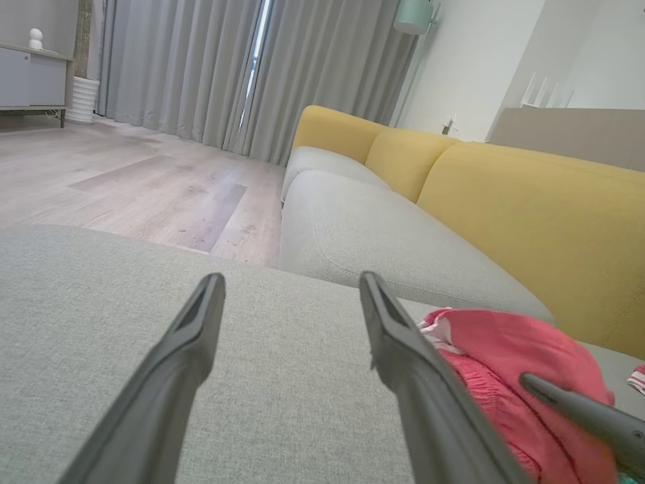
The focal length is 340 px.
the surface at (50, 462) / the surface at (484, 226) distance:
1.22 meters.
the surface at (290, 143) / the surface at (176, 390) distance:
3.66 meters.
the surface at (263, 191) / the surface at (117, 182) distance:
0.94 meters.
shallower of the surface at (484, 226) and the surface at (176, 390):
The surface at (176, 390).
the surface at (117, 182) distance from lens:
1.64 meters.
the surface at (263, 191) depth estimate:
2.33 meters.
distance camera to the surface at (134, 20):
3.02 meters.
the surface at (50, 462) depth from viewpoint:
0.15 meters.
